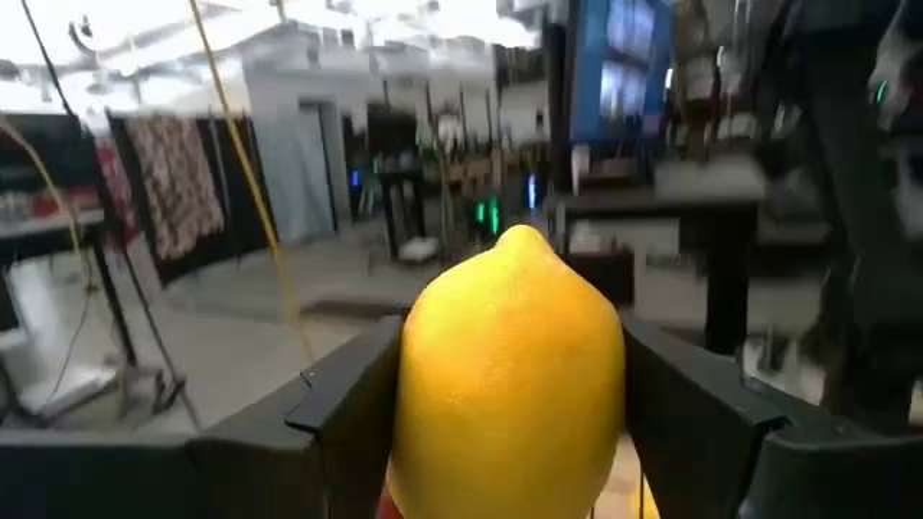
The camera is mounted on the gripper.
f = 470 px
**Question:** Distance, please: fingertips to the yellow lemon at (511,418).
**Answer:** ~0.034 metres.

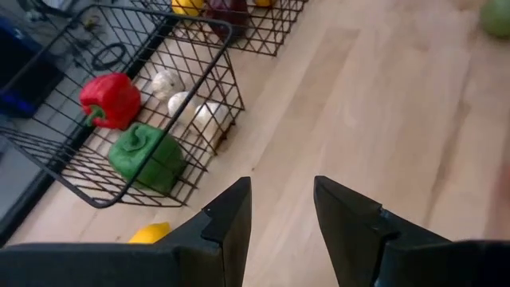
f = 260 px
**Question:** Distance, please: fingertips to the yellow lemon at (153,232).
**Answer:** ~0.225 metres.

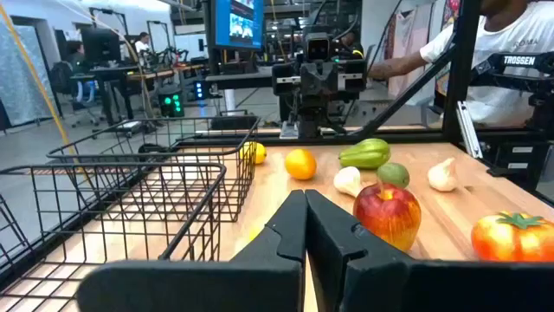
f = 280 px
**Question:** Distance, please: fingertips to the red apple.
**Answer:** ~0.227 metres.

